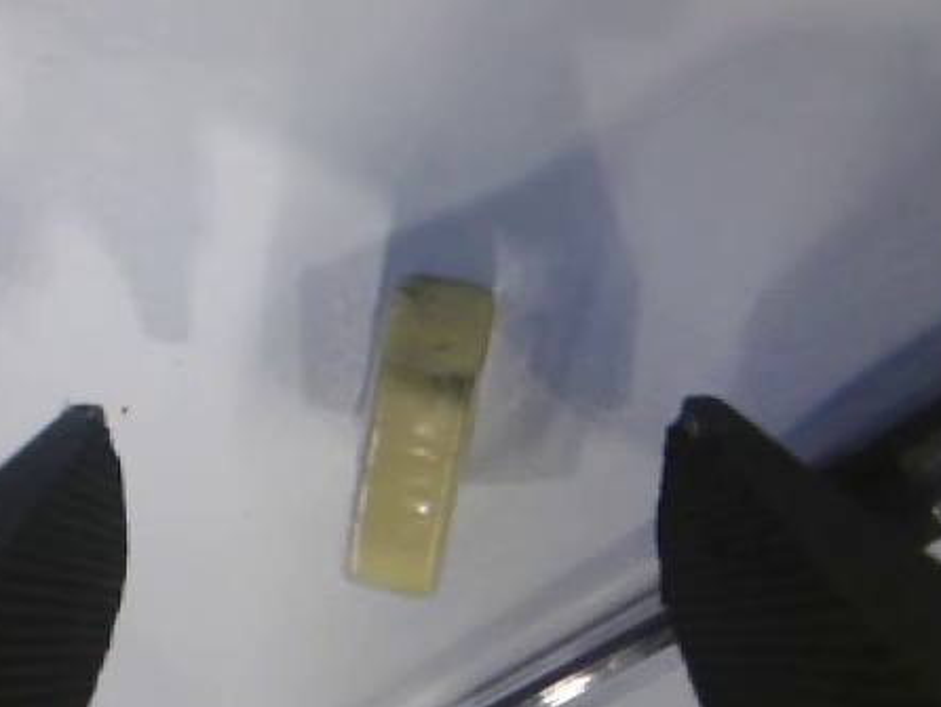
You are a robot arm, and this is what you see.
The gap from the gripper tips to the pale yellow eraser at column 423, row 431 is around 0.7 centimeters.
